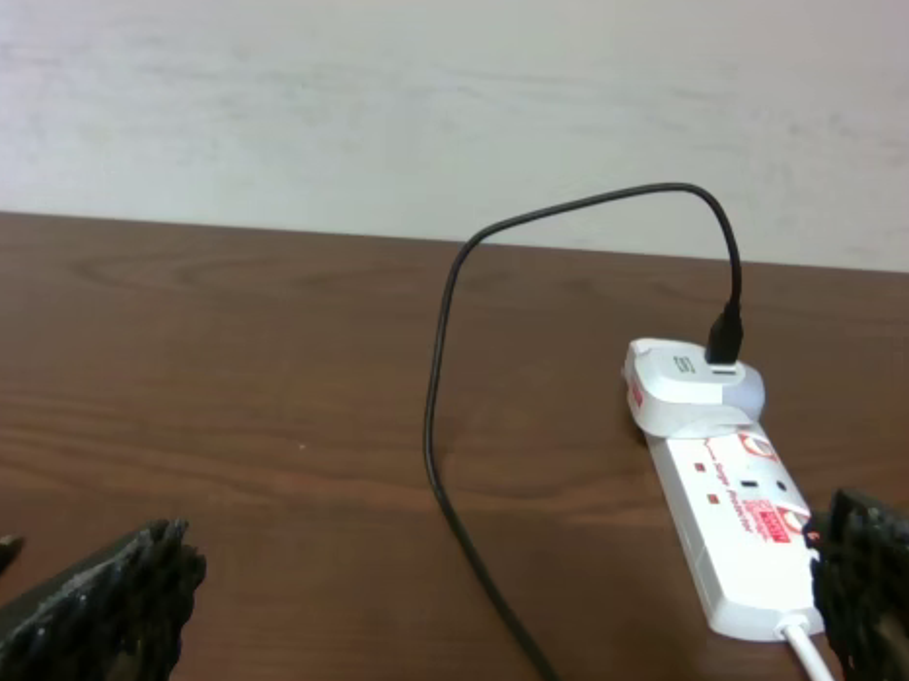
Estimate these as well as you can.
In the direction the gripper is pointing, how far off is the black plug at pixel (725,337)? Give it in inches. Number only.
9.3

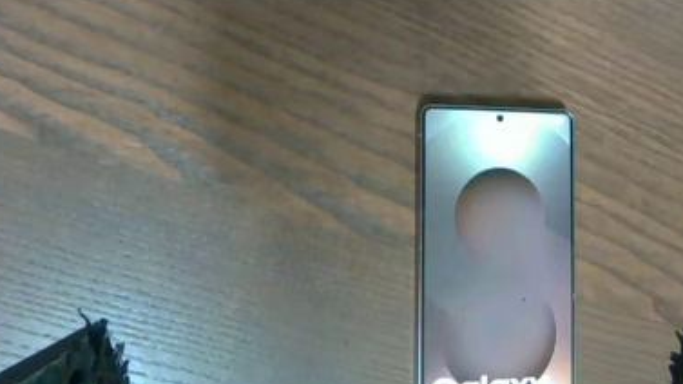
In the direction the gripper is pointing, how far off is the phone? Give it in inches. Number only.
6.1

